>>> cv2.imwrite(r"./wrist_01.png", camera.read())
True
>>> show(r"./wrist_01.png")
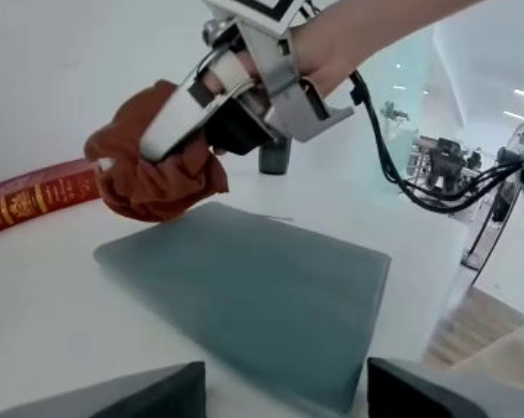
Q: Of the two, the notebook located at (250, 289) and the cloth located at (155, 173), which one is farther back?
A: It would be the cloth.
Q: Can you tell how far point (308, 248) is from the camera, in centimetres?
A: Its depth is about 20.1 cm.
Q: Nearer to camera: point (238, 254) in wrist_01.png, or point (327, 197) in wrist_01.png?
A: Point (238, 254) in wrist_01.png is closer.
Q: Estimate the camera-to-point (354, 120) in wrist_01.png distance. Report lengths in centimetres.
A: Point (354, 120) in wrist_01.png sits about 97.6 cm away.
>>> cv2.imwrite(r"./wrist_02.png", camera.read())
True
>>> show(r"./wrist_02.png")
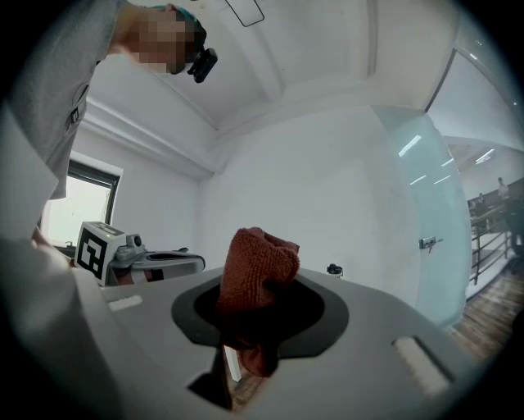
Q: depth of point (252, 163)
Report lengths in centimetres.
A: It's about 141.3 cm away.
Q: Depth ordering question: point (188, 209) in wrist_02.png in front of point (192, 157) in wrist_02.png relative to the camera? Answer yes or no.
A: no
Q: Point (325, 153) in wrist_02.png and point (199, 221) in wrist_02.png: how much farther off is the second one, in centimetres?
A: Something like 57.3 cm.
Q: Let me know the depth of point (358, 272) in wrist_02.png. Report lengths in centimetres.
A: Point (358, 272) in wrist_02.png sits about 77.4 cm away.
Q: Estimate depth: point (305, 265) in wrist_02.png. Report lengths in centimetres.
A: Close to 96.9 cm.
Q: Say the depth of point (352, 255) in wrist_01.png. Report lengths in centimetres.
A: Maybe 19.4 cm.
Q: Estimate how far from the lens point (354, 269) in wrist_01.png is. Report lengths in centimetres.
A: Point (354, 269) in wrist_01.png sits about 17.5 cm away.
